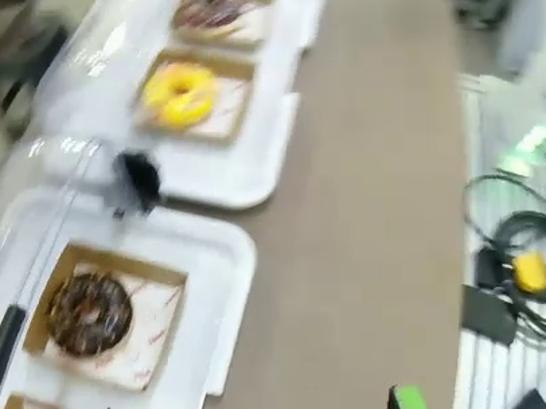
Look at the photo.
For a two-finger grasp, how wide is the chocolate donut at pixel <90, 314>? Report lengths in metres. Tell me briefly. Around 0.089 m, I'd say.
